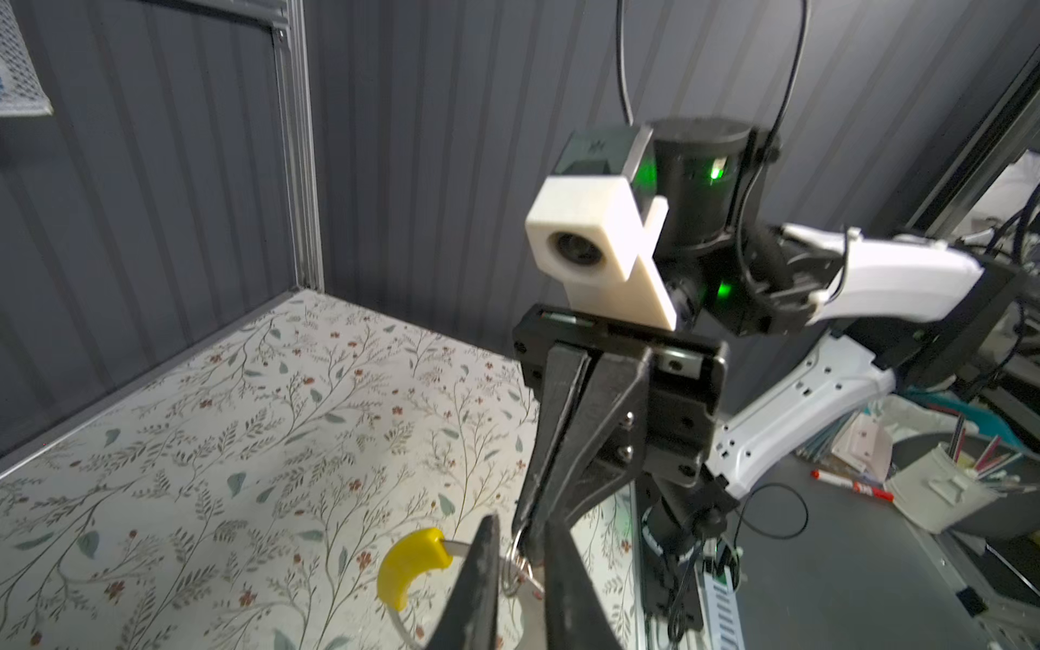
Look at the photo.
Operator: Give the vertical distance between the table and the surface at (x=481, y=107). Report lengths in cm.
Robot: 39.5 centimeters
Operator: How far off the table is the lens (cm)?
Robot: 45.4 centimeters
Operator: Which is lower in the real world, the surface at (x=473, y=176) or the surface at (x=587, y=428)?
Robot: the surface at (x=473, y=176)
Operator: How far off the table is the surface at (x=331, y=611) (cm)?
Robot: 0.0 centimeters
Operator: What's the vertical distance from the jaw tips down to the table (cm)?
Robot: 36.2 centimeters
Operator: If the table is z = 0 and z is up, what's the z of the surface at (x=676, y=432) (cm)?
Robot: 33.7 centimeters
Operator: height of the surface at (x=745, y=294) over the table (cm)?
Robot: 37.4 centimeters
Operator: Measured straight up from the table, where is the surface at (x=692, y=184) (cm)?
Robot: 42.8 centimeters
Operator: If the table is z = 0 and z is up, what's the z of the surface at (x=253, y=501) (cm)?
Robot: 0.0 centimeters
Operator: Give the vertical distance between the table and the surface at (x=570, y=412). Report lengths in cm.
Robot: 34.7 centimeters
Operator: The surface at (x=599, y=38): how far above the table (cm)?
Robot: 51.4 centimeters
